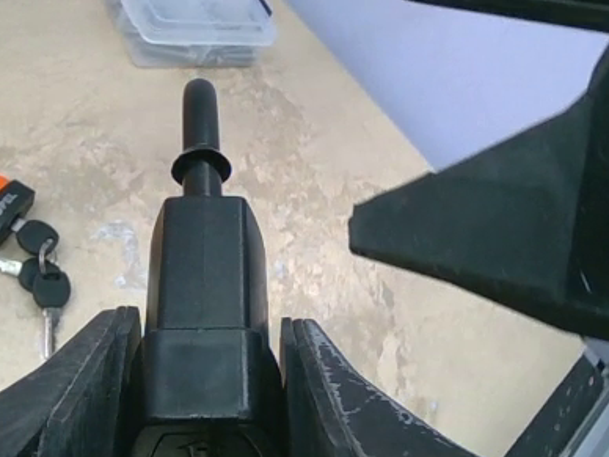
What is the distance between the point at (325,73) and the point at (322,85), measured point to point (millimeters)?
22 millimeters.

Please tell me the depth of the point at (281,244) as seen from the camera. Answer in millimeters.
518 millimeters.

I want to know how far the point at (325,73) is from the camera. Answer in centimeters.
68.6 centimeters.

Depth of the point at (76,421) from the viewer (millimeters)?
85 millimeters.

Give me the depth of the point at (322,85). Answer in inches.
26.4 inches.

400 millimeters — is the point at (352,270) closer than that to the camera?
No.

